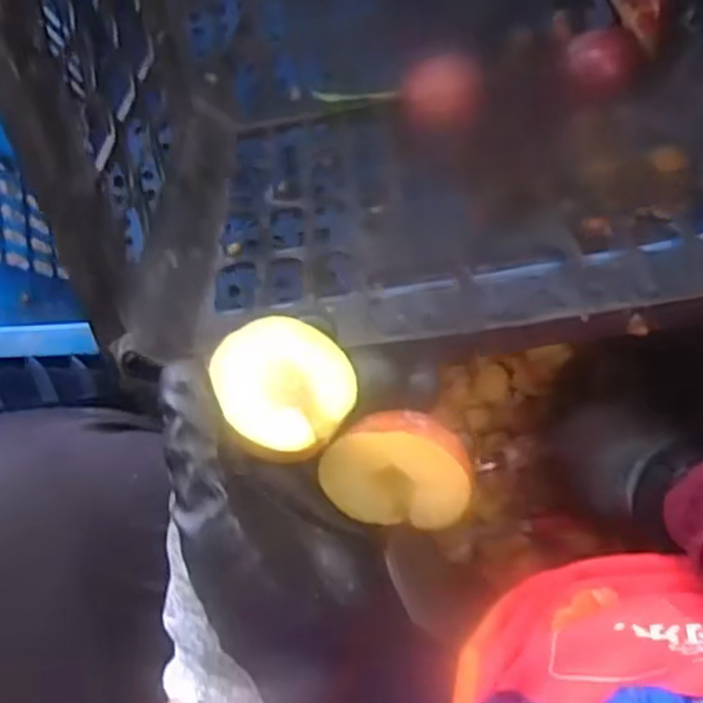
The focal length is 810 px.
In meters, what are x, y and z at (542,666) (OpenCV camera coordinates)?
(0.084, 0.141, 0.364)

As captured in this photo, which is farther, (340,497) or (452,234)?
(452,234)

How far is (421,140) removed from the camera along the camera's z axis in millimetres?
520

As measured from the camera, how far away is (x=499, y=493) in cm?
65.7

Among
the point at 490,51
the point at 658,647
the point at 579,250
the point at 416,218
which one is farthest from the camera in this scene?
the point at 490,51

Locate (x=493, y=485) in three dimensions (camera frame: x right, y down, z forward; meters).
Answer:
(0.113, 0.108, 0.660)

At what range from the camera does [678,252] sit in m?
0.396

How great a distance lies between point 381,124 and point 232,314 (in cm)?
21.0

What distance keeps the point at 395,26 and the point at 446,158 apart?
108mm

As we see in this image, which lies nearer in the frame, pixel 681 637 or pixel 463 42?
pixel 681 637

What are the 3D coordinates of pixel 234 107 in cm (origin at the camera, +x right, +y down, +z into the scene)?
(-8.2, -16.8, 56.1)

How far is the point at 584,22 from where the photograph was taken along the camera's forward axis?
0.505 metres

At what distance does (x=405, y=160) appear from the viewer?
507mm

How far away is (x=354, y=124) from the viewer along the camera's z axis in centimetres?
54.7

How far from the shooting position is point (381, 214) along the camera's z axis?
46.9 centimetres

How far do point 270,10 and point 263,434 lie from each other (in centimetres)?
36.7

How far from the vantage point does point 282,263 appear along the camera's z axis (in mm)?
437

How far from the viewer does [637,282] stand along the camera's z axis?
1.268 feet

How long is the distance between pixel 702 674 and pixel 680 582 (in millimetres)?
114

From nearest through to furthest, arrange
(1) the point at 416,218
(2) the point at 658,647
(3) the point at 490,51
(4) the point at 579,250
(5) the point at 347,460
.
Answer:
(5) the point at 347,460 < (2) the point at 658,647 < (4) the point at 579,250 < (1) the point at 416,218 < (3) the point at 490,51

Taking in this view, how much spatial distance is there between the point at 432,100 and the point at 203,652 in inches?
15.63

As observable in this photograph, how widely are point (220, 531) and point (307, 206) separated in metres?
0.269

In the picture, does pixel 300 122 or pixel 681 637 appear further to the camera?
pixel 300 122
